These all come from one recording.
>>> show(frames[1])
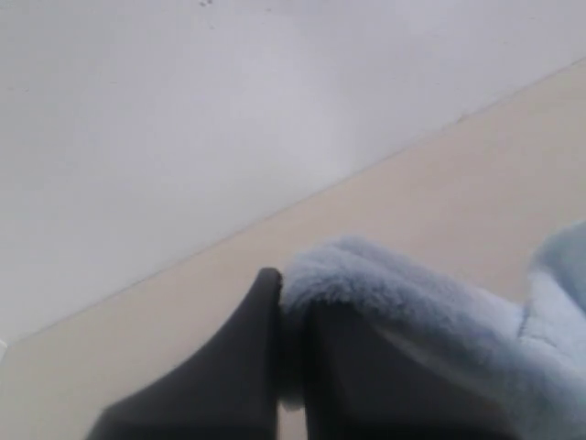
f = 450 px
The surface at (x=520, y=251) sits fifty centimetres from the camera.
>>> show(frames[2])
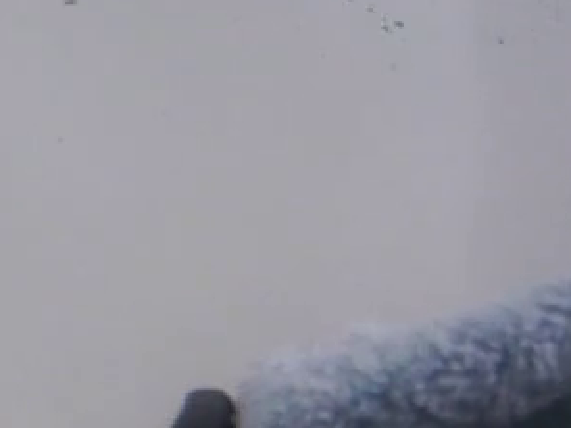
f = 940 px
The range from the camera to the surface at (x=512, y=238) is seventy-three centimetres.
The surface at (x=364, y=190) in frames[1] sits sixty-nine centimetres from the camera.
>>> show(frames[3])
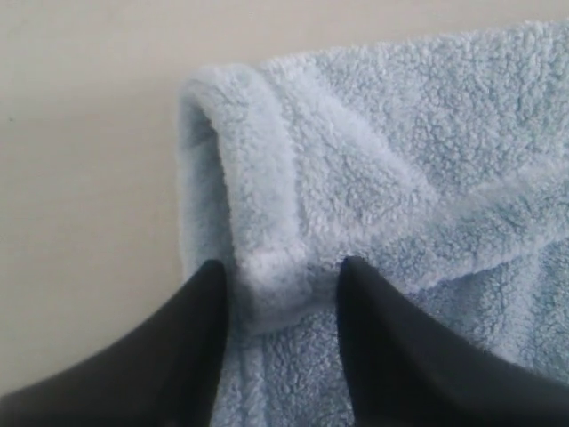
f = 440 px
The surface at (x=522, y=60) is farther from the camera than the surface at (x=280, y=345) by two centimetres.
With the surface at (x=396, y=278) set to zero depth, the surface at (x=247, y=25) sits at four centimetres.
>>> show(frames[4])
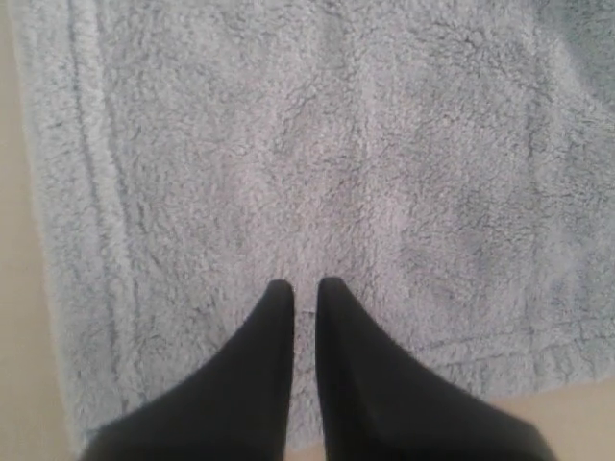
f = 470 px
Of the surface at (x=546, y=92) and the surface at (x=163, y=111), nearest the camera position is the surface at (x=163, y=111).
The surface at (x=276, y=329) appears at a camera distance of nine centimetres.
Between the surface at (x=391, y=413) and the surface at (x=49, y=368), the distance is twelve centimetres.
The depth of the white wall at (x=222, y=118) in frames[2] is sixty-eight centimetres.
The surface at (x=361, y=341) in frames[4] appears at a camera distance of eight centimetres.
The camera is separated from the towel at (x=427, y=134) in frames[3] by fourteen centimetres.
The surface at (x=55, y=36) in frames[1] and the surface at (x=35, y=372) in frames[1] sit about forty-eight centimetres from each other.
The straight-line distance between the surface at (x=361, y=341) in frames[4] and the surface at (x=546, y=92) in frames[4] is thirteen centimetres.
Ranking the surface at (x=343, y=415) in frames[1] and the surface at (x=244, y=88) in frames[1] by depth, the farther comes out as the surface at (x=244, y=88) in frames[1].
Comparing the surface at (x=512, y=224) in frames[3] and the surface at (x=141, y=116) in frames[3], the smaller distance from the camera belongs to the surface at (x=512, y=224) in frames[3].
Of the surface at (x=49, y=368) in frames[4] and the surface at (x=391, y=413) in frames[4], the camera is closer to the surface at (x=391, y=413) in frames[4].
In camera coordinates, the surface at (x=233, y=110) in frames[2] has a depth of sixty-seven centimetres.
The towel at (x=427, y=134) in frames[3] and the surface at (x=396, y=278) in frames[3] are five centimetres apart.
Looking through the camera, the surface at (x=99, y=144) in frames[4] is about fourteen centimetres away.
